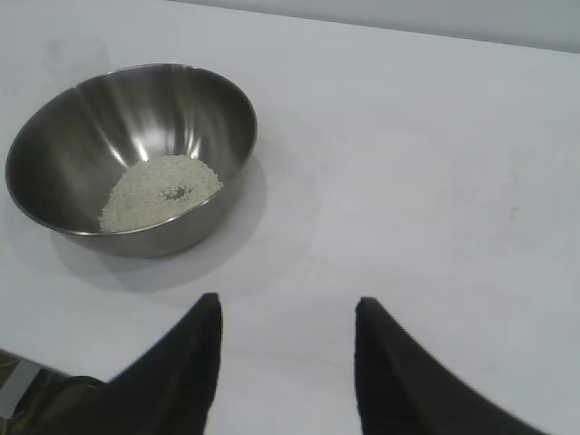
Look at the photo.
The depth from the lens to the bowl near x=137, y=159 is 42.7cm.
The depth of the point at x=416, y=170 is 42.8cm.
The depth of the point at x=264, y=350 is 32.3cm.
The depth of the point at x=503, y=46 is 55.6cm.
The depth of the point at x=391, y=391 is 8.9cm.
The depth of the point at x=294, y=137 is 46.5cm.
